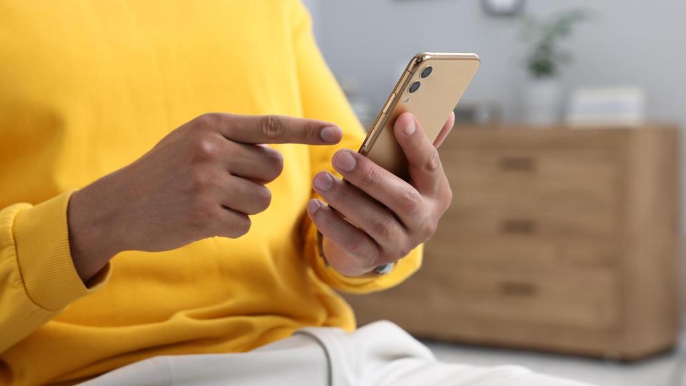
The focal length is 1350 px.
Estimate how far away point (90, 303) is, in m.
0.99
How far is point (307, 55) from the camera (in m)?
1.14
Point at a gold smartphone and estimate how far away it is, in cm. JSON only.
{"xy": [423, 102], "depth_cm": 97.9}
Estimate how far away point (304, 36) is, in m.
1.14
